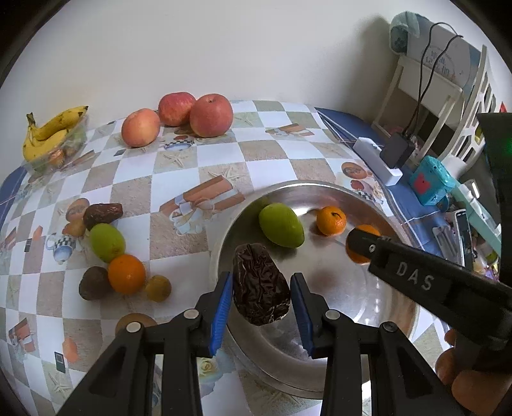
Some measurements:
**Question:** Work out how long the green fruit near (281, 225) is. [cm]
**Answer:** 5.3 centimeters

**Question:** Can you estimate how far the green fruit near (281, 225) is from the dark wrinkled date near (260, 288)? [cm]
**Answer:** 9.1 centimeters

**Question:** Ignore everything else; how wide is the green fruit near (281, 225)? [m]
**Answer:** 0.037 meters

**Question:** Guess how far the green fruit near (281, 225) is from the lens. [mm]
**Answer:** 191 millimeters

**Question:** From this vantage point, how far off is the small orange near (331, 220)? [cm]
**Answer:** 20.9 centimeters

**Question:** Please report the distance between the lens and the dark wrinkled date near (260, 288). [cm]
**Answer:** 11.1 centimeters

